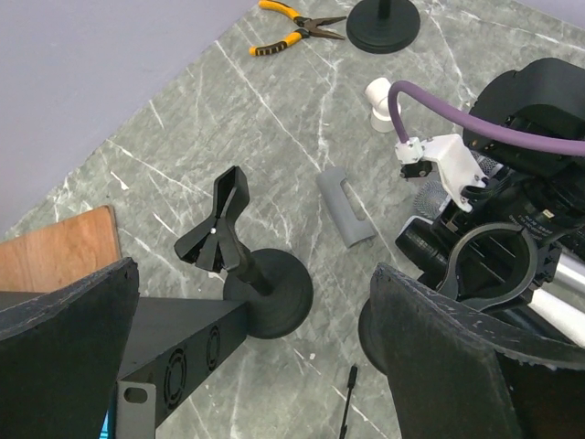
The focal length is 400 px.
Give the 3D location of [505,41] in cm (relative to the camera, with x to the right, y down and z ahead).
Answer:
(30.9, -25.8, 58.6)

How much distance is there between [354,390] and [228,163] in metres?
0.337

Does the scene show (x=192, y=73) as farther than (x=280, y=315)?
Yes

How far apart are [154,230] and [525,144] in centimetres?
44.9

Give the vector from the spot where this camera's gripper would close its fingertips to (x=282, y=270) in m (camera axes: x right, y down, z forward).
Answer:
(0.002, 0.043, 0.331)

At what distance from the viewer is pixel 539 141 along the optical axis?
22.8 centimetres

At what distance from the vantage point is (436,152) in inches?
13.40

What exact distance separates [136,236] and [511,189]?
0.447 meters

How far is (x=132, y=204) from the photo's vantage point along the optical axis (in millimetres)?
555

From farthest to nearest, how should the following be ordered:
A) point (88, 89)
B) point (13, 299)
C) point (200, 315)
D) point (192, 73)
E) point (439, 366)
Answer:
1. point (192, 73)
2. point (88, 89)
3. point (13, 299)
4. point (200, 315)
5. point (439, 366)

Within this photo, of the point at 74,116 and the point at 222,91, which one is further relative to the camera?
the point at 222,91

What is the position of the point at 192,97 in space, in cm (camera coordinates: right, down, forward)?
(-15.8, -19.2, 61.3)

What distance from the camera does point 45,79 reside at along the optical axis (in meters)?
0.481

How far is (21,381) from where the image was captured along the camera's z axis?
76 mm

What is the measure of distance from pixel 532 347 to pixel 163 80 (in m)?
0.654

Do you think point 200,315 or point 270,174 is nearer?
point 200,315

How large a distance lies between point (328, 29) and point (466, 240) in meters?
0.503

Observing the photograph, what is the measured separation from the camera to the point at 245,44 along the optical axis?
25.25 inches

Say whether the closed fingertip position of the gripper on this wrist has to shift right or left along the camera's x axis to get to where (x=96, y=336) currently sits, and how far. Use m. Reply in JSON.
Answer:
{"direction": "left", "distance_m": 0.042}

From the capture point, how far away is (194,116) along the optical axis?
600 millimetres

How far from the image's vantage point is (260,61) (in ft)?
2.047

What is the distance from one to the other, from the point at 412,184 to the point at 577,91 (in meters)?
0.283

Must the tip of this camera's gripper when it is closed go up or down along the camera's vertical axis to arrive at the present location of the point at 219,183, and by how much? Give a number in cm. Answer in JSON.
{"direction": "up", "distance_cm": 4.4}

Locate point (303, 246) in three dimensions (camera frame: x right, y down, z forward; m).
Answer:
(0.013, 0.034, 0.505)

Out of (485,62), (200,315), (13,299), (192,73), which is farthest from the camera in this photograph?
(192,73)

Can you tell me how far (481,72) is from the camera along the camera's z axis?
22.50 inches

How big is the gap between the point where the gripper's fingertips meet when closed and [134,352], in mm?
126
